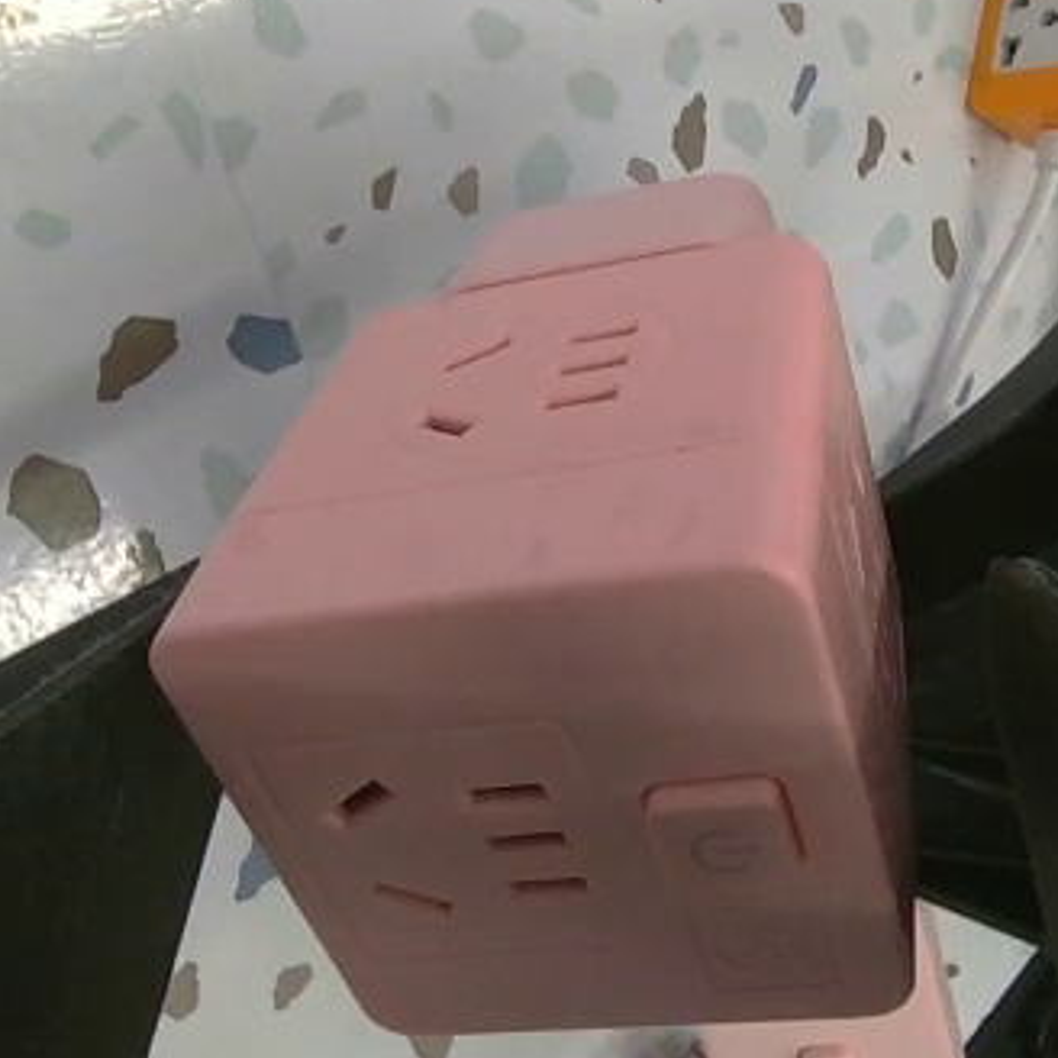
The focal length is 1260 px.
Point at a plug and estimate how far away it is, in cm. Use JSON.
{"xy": [530, 656], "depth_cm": 9.9}
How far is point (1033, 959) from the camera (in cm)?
47.1
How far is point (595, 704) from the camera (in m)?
0.10
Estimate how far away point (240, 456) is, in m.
0.25
